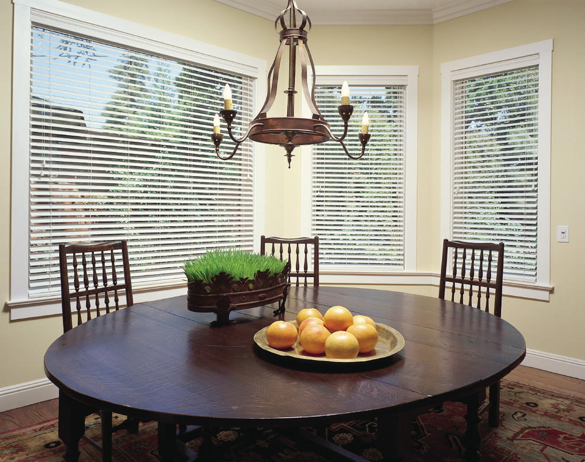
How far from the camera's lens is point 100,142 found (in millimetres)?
2986

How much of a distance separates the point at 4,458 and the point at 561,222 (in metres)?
3.84

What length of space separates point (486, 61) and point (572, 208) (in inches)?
56.6

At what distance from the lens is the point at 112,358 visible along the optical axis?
52.7 inches

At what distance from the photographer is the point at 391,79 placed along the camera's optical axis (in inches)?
159

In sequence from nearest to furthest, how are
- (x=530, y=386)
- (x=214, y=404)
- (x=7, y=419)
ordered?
(x=214, y=404) → (x=7, y=419) → (x=530, y=386)

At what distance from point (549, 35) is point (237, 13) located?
253 centimetres

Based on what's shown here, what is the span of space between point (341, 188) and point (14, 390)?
117 inches

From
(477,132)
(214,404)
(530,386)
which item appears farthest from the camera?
(477,132)

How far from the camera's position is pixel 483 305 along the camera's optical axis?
3.86 metres

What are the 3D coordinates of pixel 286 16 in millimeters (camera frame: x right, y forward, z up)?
(-61, 4227, 2110)

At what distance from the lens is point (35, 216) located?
8.86 feet

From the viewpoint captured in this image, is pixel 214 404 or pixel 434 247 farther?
pixel 434 247

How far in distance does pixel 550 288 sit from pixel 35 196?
372 centimetres

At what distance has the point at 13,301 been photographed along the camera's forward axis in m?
2.58

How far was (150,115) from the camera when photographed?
328cm

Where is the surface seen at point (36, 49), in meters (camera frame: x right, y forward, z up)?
(-1.60, 2.69, 1.14)

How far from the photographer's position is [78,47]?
2.88 meters

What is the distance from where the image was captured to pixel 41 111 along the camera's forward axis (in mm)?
2723

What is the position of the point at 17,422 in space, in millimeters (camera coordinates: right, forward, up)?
(-1559, 2432, -1083)

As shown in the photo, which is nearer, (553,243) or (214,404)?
(214,404)

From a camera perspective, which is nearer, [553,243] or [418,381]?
[418,381]

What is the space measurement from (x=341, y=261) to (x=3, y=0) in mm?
3144
